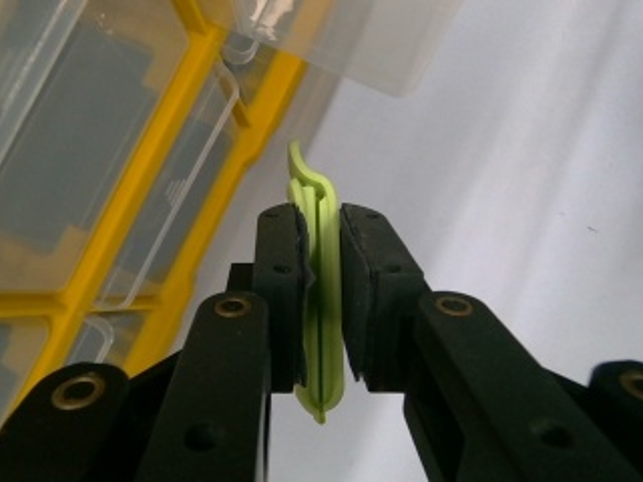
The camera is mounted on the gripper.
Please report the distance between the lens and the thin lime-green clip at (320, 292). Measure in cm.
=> 9.8
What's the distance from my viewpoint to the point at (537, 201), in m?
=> 0.282
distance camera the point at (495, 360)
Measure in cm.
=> 6.2
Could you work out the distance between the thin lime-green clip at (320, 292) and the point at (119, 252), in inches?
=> 4.4
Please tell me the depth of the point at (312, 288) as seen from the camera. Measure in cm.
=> 9.8
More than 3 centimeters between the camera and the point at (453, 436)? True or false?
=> True.
